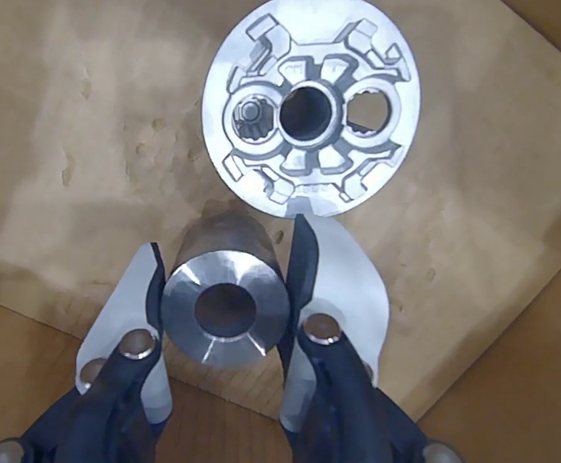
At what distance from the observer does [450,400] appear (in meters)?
0.21

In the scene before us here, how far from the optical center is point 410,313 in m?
0.19

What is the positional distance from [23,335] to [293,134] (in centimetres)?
15.2

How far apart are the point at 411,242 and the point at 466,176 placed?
37 millimetres

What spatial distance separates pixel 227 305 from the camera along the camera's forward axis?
10.3 cm

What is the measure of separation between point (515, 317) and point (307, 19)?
7.11 inches

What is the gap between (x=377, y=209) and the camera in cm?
17.2

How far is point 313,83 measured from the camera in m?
0.10

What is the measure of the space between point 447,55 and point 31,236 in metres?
0.19

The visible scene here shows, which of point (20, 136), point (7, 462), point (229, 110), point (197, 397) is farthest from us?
point (197, 397)

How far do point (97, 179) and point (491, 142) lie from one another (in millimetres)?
165

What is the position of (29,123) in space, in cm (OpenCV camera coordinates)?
(-10.0, -4.2, 14.3)

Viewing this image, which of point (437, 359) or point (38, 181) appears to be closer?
point (38, 181)

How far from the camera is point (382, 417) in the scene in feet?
0.24

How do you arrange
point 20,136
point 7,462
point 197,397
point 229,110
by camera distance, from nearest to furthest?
1. point 7,462
2. point 229,110
3. point 20,136
4. point 197,397

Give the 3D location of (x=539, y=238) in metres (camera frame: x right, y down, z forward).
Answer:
(0.119, 0.005, 0.185)

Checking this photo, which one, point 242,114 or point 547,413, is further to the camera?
point 547,413

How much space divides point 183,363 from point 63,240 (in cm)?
8.3

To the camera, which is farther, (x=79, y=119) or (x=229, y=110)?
(x=79, y=119)

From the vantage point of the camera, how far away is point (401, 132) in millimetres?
110

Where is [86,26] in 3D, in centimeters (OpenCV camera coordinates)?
(-7.1, -7.4, 13.3)

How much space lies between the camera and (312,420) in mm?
84

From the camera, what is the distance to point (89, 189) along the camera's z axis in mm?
155
